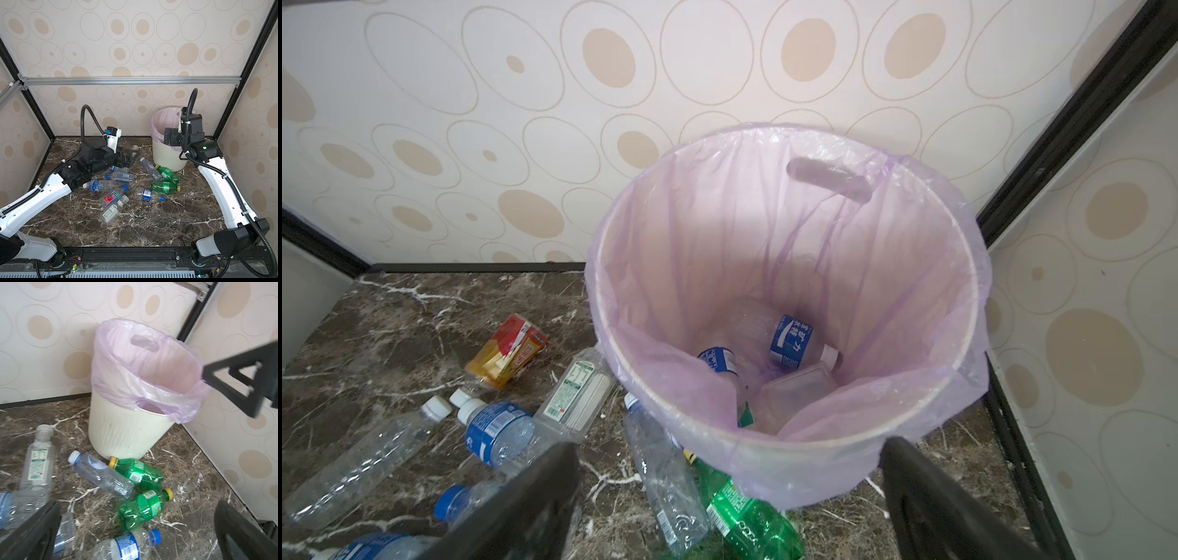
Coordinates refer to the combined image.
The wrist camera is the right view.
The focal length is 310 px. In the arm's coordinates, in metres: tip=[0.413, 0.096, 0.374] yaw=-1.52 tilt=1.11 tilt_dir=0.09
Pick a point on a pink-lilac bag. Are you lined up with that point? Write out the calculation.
Pink-lilac bag: at (766, 232)
Spot straight below the gripper: (739, 489)
Error right in the image ≈ 0.038 m
Error up in the image ≈ 0.261 m
Image right, in the arm's axes = (cos(yaw), sin(yaw)) = (cos(-1.52), sin(-1.52)) = (0.051, -0.999)
Image up, in the arm's axes = (-sin(yaw), cos(yaw)) = (0.999, 0.051)
Move = error right · image right + error up · image up = 0.038 · (0.051, -0.999) + 0.261 · (0.999, 0.051) = (0.263, -0.025) m
Goal = tip + move = (0.413, 0.096) + (0.263, -0.025) = (0.676, 0.071) m
Length of the move = √(0.263² + (-0.025)²) = 0.264 m
Lined up (within 0.02 m)? 0.264 ≥ 0.02, so no
